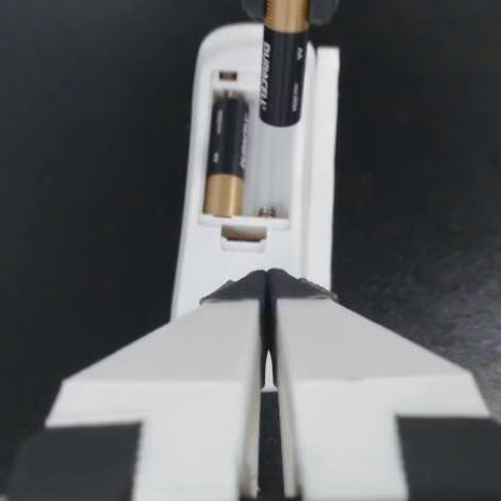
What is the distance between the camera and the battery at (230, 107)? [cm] It's about 25.2 centimeters away.
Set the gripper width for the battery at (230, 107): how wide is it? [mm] Somewhere near 12 millimeters.
